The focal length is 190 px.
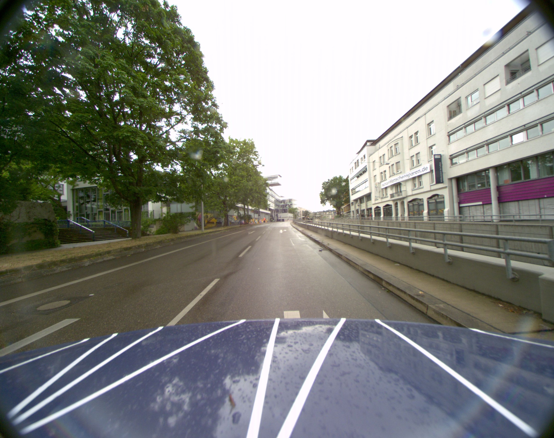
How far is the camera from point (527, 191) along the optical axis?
59.8 feet

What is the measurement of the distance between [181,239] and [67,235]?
12732 mm

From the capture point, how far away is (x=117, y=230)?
78.5 ft

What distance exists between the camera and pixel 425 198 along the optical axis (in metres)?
29.9

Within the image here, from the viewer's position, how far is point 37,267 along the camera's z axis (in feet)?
21.9

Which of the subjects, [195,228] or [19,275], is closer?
[19,275]

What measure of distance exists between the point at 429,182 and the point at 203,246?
32.7 meters

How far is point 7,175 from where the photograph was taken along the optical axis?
7.22 metres

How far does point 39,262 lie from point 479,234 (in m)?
20.8

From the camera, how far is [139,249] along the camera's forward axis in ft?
36.3

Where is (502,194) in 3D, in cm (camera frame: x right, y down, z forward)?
(2342, -276, 2028)

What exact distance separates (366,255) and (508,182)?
24.7m

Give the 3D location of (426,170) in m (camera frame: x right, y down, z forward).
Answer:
(22.10, -7.53, 28.88)

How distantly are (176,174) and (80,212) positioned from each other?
95.1ft

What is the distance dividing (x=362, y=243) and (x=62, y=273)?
10.8 m

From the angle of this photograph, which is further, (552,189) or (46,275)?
(552,189)

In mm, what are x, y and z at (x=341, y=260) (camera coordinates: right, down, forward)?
(2239, 1372, 6834)

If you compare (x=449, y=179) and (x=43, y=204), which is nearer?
(x=43, y=204)

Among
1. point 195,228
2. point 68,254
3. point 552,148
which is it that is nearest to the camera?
point 68,254

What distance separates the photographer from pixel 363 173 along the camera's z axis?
51.7 metres

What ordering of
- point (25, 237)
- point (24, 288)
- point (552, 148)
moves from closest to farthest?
point (24, 288)
point (25, 237)
point (552, 148)

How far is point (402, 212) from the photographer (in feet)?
116

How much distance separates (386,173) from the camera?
40398 millimetres
